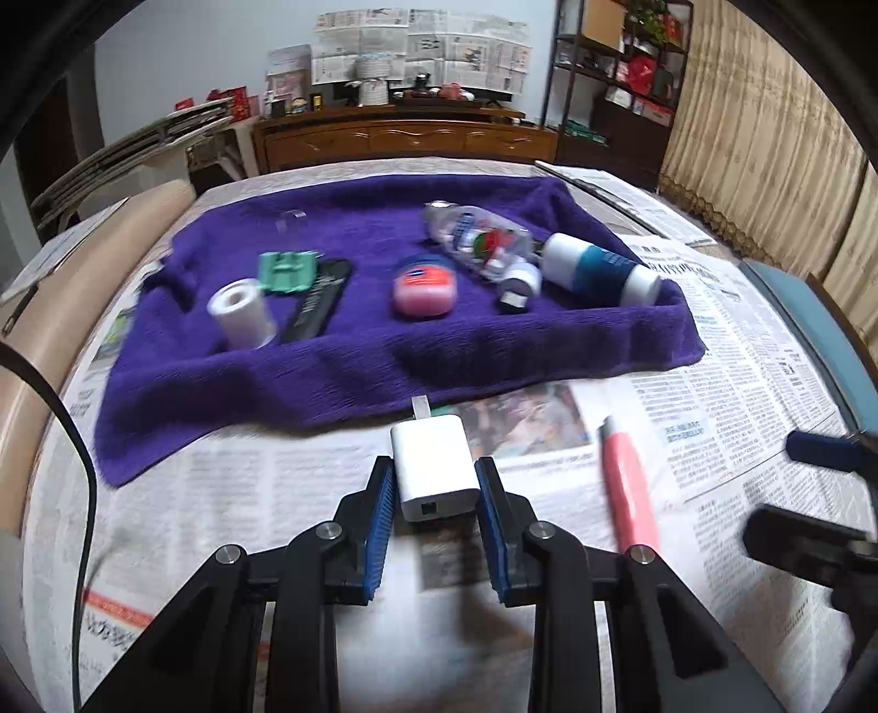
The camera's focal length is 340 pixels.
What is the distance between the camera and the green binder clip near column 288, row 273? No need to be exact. The estimated depth of the green binder clip near column 288, row 273 from the camera is 0.19 meters.
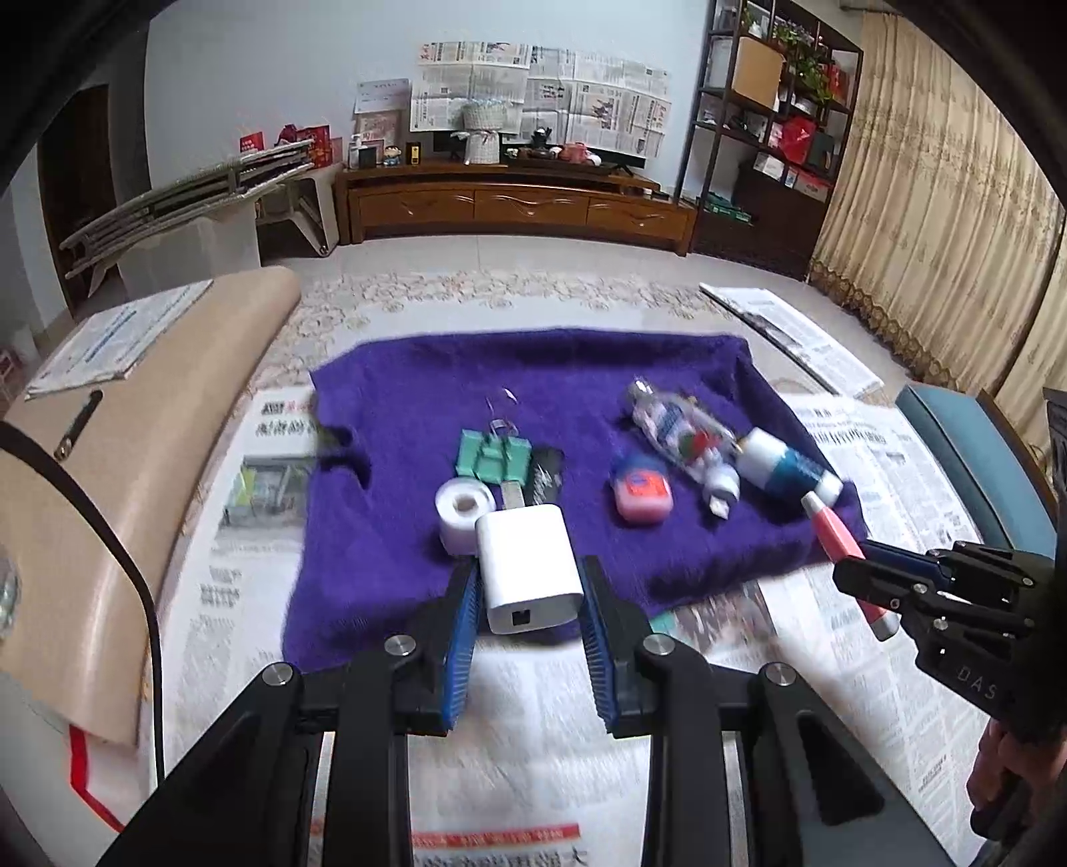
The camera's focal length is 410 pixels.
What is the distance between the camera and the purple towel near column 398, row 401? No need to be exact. The estimated depth of the purple towel near column 398, row 401 from the camera is 0.28 meters.
